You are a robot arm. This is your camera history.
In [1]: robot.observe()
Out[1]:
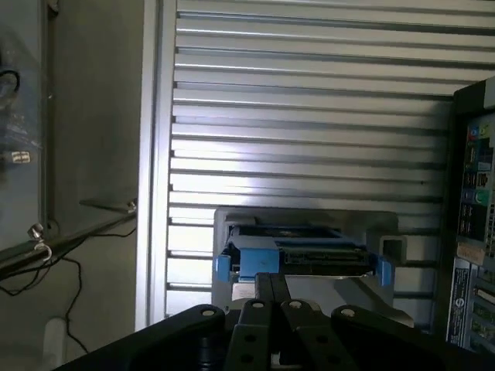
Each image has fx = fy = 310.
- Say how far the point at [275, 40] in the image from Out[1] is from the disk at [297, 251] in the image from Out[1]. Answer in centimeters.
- Around 25.7 cm, point to point.
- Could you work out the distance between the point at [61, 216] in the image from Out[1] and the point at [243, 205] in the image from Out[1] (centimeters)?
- Roughly 111.2 cm.
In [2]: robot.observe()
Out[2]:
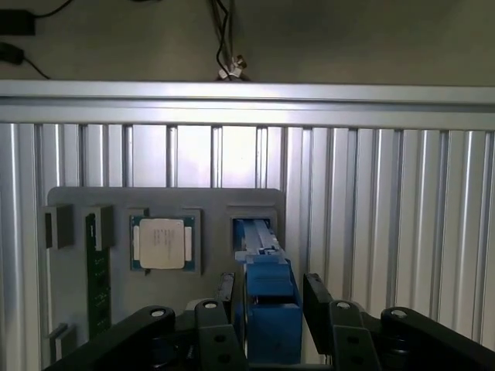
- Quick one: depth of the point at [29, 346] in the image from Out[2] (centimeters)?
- It's about 27.7 cm away.
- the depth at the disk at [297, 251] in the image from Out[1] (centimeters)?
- Estimated at 21.2 cm.
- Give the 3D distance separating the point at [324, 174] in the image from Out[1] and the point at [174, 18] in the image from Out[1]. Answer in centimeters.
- Roughly 25.2 cm in a straight line.
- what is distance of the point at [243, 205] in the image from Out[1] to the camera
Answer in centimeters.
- The point at [243, 205] in the image from Out[1] sits about 36.1 cm away.
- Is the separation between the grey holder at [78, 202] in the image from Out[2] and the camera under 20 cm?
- nope
